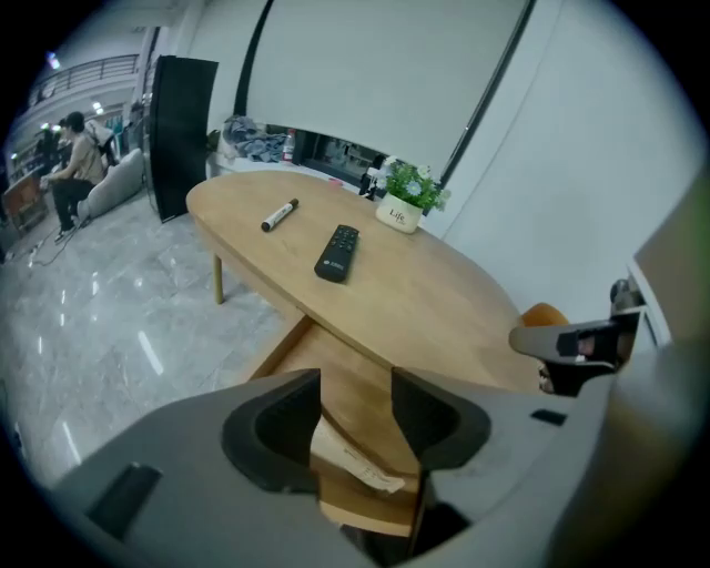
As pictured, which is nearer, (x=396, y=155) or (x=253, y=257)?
(x=253, y=257)

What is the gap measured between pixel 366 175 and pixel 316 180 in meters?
0.270

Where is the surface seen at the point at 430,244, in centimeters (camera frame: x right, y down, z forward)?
(21.2, -11.8, 45.9)

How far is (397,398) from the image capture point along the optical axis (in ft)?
0.291

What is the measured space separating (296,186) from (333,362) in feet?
1.614

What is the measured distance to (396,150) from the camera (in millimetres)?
641

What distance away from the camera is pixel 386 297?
235mm

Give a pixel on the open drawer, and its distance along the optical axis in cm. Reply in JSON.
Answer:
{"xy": [344, 377], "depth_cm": 24.1}

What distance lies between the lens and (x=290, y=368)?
22.9 centimetres

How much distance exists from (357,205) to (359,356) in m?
0.425

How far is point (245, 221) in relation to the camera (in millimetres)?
254

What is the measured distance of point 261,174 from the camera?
45.7 centimetres

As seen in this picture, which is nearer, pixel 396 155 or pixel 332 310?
pixel 332 310

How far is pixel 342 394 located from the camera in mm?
223

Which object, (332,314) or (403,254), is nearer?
(332,314)

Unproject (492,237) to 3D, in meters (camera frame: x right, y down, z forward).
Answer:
(0.532, -0.188, 0.551)

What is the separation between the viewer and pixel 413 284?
0.924 feet

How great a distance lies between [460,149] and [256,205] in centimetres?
77.5
